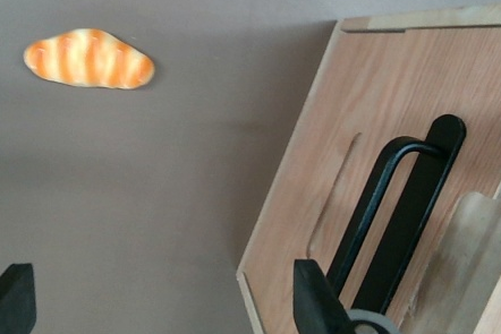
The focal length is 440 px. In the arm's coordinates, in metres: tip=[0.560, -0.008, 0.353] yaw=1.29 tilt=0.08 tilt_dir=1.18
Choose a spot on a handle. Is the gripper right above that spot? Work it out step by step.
Handle: pixel (438, 151)
Where the gripper would land: (157, 99)
Gap right in the image ≈ 0.166 m
Gap up in the image ≈ 0.007 m, ignoring height (the point only appears below the landing spot because of the viewpoint)
Image right, in the arm's axes = (cos(yaw), sin(yaw)) = (cos(1.29), sin(1.29)) = (0.277, 0.961)
Image up, in the arm's axes = (-sin(yaw), cos(yaw)) = (-0.961, 0.277)
Move = gap right × image right + gap up × image up = 0.166 × (0.277, 0.961) + 0.007 × (-0.961, 0.277) = (0.039, 0.161) m
Goal = tip + move = (0.560, -0.008) + (0.039, 0.161) = (0.599, 0.153) m
Length of the move = √(0.039² + 0.161²) = 0.166 m
Lined up (within 0.02 m)? 0.166 ≥ 0.02, so no
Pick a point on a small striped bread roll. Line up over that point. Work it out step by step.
Small striped bread roll: pixel (85, 58)
Where the gripper would land: (157, 99)
Gap right in the image ≈ -0.075 m
Gap up in the image ≈ 0.051 m
Image right, in the arm's axes = (cos(yaw), sin(yaw)) = (cos(1.29), sin(1.29)) = (0.277, 0.961)
Image up, in the arm's axes = (-sin(yaw), cos(yaw)) = (-0.961, 0.277)
Move = gap right × image right + gap up × image up = -0.075 × (0.277, 0.961) + 0.051 × (-0.961, 0.277) = (-0.070, -0.058) m
Goal = tip + move = (0.560, -0.008) + (-0.070, -0.058) = (0.490, -0.066) m
Length of the move = √((-0.070)² + (-0.058)²) = 0.091 m
Already lined up (within 0.02 m)? 0.091 ≥ 0.02, so no
